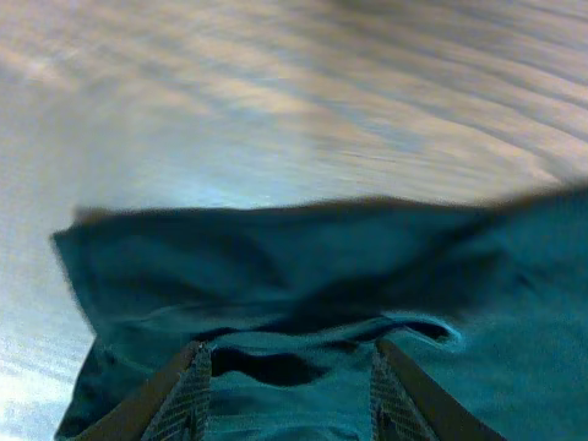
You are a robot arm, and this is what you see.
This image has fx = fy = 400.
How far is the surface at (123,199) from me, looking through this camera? roughly 216 mm
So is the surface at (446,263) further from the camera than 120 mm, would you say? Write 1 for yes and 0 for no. 1
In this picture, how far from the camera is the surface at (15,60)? roughly 202 mm
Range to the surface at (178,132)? roughly 207 mm
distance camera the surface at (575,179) roughly 207 mm
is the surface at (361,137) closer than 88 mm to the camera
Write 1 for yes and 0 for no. 0
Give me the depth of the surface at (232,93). roughly 203 mm
